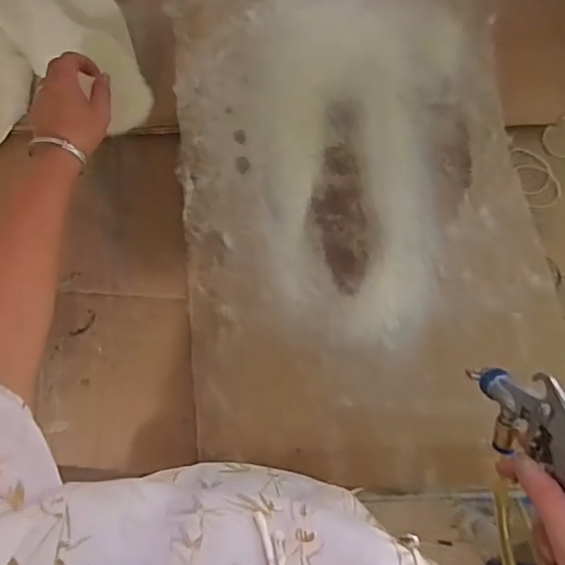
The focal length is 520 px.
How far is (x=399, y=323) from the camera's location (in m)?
0.602

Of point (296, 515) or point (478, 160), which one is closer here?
point (296, 515)

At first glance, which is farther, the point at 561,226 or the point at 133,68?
the point at 561,226

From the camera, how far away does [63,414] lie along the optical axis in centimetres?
57.9

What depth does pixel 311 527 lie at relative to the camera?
0.353 m

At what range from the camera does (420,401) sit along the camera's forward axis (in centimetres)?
61.0

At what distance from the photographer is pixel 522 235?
2.012ft

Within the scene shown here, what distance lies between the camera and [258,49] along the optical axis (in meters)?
0.573

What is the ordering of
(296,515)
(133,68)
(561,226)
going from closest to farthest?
(296,515), (133,68), (561,226)

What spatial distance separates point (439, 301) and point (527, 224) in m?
0.123

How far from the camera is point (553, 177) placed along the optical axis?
627 mm

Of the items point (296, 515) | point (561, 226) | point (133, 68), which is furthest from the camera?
point (561, 226)

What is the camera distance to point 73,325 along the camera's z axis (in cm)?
57.7

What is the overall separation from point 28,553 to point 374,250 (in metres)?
0.445

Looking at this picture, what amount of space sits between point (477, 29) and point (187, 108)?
1.082 feet

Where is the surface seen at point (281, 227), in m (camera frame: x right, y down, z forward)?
(-0.007, -0.066, 0.585)

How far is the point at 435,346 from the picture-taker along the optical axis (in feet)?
1.986

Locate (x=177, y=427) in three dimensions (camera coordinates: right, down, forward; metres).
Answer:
(-0.120, 0.152, 0.590)

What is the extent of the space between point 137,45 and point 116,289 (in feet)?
0.974

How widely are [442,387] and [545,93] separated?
337mm

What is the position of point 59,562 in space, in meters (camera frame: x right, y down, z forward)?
(-0.106, 0.128, 0.251)

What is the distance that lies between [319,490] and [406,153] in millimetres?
347

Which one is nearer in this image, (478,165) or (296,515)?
(296,515)
